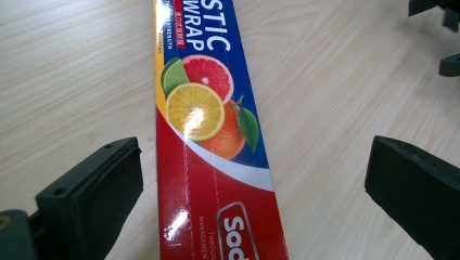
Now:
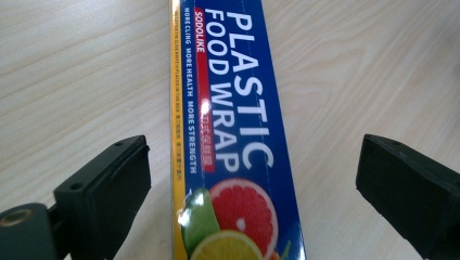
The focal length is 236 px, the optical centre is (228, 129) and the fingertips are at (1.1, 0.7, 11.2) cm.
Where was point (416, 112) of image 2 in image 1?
[362, 58]
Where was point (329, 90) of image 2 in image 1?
[288, 39]
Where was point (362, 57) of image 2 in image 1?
[316, 18]
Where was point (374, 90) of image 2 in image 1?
[327, 41]
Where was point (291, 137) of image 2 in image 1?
[256, 70]
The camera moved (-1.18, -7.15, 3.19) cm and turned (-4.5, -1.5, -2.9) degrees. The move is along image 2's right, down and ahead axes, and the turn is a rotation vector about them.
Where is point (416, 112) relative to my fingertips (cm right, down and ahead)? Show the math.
In image 1: (362, 58)
Lens distortion: small
Corrected for the turn = (362, 58) rotated by (4.5, 1.5, 2.9) degrees = (378, 43)
Disparity in y = 43 - 112 = -69 px
Pixels from centre = 43 - 129 = -86 px
Depth = (focal length × move down - pixels from centre × move ahead) / disparity = (236 × (-7.15) - (-86) × 3.19) / (-69) = (-1687.4 - (-274.34)) / (-69) = -1413.06 / (-69) = 20.5 cm
Right of the camera ≈ 16.5 cm
Down from the camera ≈ -1.5 cm
From the fingertips = (right, down, depth) - fingertips = (16.5, -1.5, 20.5) - (1.1, 0.7, 11.2) = (15.4, -2.2, 9.3) cm
Would closing now pinch that exact spot? no
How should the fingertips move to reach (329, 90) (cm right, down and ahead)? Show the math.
In image 1: (288, 39)
Lens distortion: small
Corrected for the turn = (288, 39) rotated by (4.5, 1.5, 2.9) degrees = (302, 20)
Disparity in y = 20 - 90 = -70 px
Pixels from centre = 20 - 129 = -109 px
Depth = (focal length × move down - pixels from centre × move ahead) / disparity = (236 × (-7.15) - (-109) × 3.19) / (-70) = (-1687.4 - (-347.71)) / (-70) = -1339.69 / (-70) = 19.1 cm
Right of the camera = (x - centre x) × depth / focal length = (329 - 228) × 19.1 / 236 = 8.2 cm
Down from the camera = (y - centre y) × depth / focal length = (90 - 129) × 19.1 / 236 = -3.2 cm
From the fingertips = (right, down, depth) - fingertips = (8.2, -3.2, 19.1) - (1.1, 0.7, 11.2) = (7.1, -3.9, 7.9) cm
Would closing now pinch that exact spot? no
